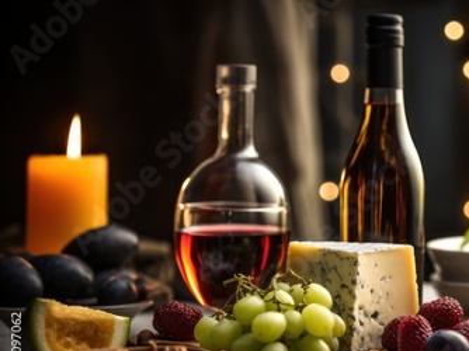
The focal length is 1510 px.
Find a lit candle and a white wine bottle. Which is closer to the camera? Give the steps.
Lit candle: at (65, 195), depth: about 157.3 cm
White wine bottle: at (382, 152), depth: about 139.2 cm
Comparison: 139.2 < 157.3
Closer to the camera: white wine bottle
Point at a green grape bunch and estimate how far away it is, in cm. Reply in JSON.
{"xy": [275, 326], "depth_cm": 115.3}
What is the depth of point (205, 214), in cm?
142.9
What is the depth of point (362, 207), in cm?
138.9
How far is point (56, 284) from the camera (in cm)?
140.7
